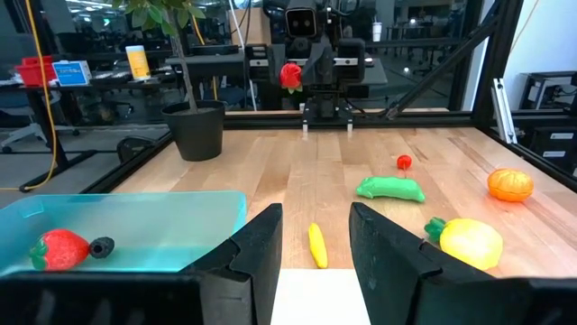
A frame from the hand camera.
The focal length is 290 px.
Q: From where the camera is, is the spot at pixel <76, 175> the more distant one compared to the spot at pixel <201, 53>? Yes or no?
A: yes
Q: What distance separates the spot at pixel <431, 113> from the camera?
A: 75.2 cm
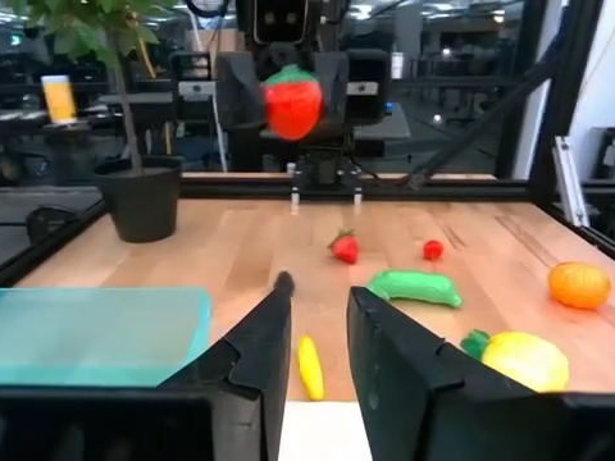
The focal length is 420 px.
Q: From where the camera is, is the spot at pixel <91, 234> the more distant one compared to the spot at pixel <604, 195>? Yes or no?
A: no
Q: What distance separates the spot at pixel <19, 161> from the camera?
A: 335.0 cm
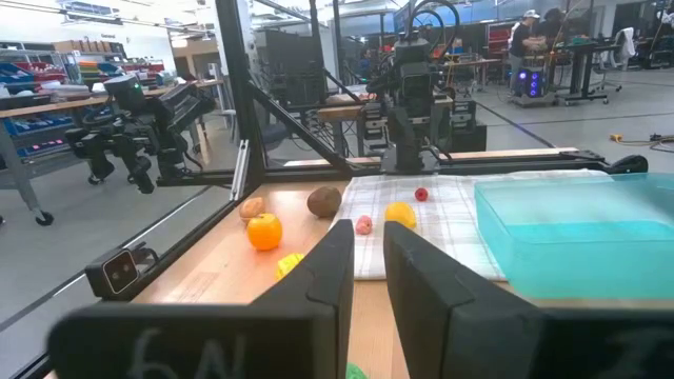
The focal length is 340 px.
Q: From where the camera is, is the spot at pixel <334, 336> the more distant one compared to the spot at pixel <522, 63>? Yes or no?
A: no
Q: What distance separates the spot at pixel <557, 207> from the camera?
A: 48.7 cm
